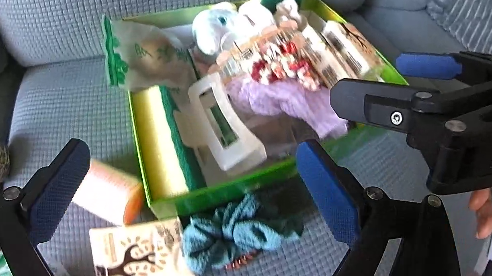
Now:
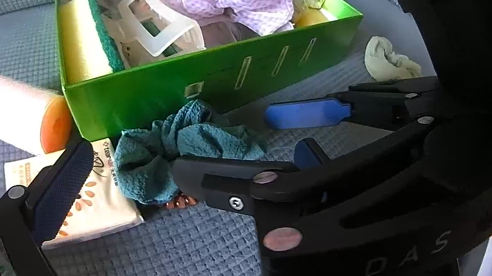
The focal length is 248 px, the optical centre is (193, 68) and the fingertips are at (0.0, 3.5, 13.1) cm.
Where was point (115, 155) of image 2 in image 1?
[185, 241]
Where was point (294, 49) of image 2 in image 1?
[345, 142]
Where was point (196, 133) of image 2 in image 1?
[249, 229]
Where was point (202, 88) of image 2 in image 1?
[259, 185]
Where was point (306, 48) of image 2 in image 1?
[356, 138]
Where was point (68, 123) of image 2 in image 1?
[143, 199]
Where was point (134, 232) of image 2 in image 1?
out of view
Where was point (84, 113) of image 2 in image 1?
[161, 206]
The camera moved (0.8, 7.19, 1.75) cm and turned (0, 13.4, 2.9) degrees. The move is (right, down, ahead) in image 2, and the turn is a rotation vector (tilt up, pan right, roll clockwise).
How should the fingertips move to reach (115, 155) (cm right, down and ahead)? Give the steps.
In image 1: (185, 241)
Lens distortion: too large to triangulate
Depth ≈ 11.1 cm
Right of the camera ≈ -3.8 cm
Down from the camera ≈ 4.2 cm
Offset = (right, down, depth) - fingertips = (-3.8, 4.2, 11.1) - (0.0, 3.5, 13.1) = (-3.8, 0.7, -2.0) cm
Between the fingers? maybe
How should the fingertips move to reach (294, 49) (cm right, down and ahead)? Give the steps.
In image 1: (345, 142)
Lens distortion: too large to triangulate
Depth ≈ 17.8 cm
Right of the camera ≈ 7.7 cm
Down from the camera ≈ -1.5 cm
Offset = (right, down, depth) - fingertips = (7.7, -1.5, 17.8) - (0.0, 3.5, 13.1) = (7.7, -5.0, 4.7) cm
Between the fingers? no
